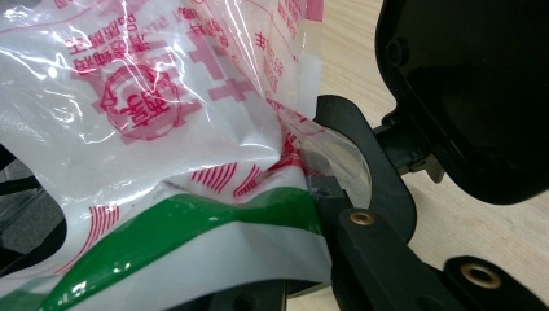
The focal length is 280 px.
I'm trying to figure out how much farther back pixel 14,210 is than pixel 377,141. Any idea? A rough figure will do. 1039 mm
I'm trying to figure out how much farther back pixel 407,123 is than pixel 448,69. Any idea? A rough figure will do. 24 mm
I'm trying to figure out how much farther back pixel 377,139 is than pixel 509,77. Any idea? A rough figure will do. 46 mm
Can you measure pixel 509,77 to pixel 14,210? A rough figure will do. 1579 mm
Pixel 495,70 — depth? A rough figure will do. 70 mm
How much distance lies between pixel 495,70 and pixel 448,69, point to point? A rough figure will do. 15 mm
How far are pixel 377,139 and pixel 407,123 from each other? A rough figure will do. 12 mm
